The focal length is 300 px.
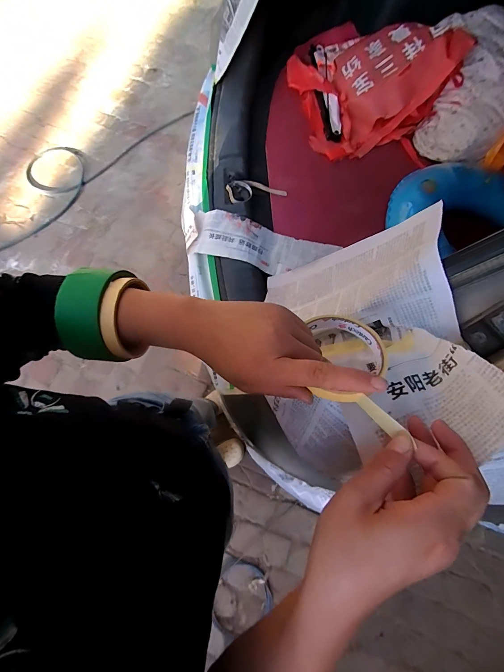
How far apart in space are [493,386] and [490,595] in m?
1.595

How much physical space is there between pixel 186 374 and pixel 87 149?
5.359ft

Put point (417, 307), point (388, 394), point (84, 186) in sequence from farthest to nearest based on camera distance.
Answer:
1. point (84, 186)
2. point (417, 307)
3. point (388, 394)

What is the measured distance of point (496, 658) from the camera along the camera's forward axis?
115.4cm

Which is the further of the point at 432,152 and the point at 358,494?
the point at 432,152

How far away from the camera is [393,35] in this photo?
3.019ft

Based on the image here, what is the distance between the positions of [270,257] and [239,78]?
2.189ft

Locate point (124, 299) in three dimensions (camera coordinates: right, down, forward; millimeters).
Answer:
(-125, -36, 299)

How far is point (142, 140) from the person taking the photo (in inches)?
75.28

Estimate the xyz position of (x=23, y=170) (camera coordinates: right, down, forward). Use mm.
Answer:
(-1382, -1001, 1846)

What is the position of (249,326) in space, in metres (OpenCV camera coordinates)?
(-0.002, -0.008, 0.259)

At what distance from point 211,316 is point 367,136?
1.044 m

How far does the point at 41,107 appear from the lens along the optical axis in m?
1.928

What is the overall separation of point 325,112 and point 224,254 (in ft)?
2.105

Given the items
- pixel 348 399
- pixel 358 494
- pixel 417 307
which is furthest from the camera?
pixel 417 307

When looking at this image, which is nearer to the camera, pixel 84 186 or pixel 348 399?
pixel 348 399

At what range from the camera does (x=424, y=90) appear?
900 mm

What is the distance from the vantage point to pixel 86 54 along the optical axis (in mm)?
2037

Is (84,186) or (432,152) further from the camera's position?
(84,186)

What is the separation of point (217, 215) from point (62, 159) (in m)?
1.608

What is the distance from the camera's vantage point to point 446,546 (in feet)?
0.588

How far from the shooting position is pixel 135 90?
2008 mm

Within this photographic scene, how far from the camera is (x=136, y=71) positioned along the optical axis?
6.632 ft
